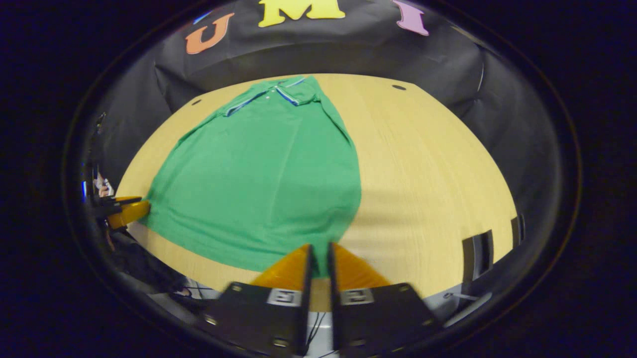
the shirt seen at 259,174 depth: 0.206 metres
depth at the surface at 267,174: 0.206 metres
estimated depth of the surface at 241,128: 0.275 metres
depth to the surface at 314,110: 0.301 metres
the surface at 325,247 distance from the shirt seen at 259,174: 0.137 metres
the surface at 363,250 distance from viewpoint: 0.145 metres
